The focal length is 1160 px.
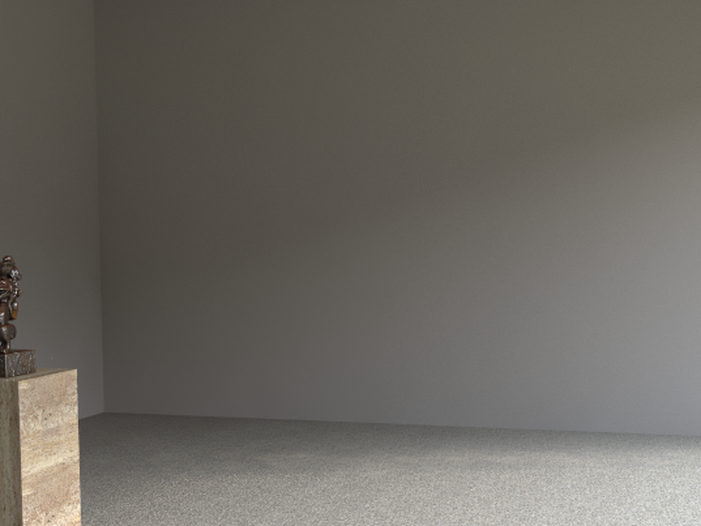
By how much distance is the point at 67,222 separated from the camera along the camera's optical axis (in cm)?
710

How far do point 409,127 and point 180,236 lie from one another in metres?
1.60

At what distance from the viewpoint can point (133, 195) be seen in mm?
7361

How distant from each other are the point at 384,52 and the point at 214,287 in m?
1.77

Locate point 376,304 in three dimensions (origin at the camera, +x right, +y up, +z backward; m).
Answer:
(0.16, -0.25, -6.88)

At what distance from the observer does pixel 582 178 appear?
255 inches

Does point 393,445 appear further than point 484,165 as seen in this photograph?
No

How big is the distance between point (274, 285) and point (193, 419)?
0.97 metres

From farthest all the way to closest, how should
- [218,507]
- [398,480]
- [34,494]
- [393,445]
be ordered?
1. [393,445]
2. [398,480]
3. [218,507]
4. [34,494]

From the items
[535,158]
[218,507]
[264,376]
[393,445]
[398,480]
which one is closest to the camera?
[218,507]

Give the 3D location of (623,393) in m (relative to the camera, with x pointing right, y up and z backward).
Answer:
(1.54, -0.74, -6.43)

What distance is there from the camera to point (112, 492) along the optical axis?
16.9 feet

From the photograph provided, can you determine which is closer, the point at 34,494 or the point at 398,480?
the point at 34,494

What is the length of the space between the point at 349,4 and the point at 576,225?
6.11 feet

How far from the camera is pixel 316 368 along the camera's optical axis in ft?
23.0

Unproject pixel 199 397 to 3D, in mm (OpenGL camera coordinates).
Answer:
(-943, -841, -7262)

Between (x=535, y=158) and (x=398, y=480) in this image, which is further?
(x=535, y=158)

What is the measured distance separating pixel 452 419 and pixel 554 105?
1.91 meters

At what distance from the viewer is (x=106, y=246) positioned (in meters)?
7.43

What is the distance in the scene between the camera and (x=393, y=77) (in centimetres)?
681

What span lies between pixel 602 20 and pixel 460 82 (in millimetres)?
867

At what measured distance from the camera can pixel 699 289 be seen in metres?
6.29

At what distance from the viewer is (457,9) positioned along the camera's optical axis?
6.67 m
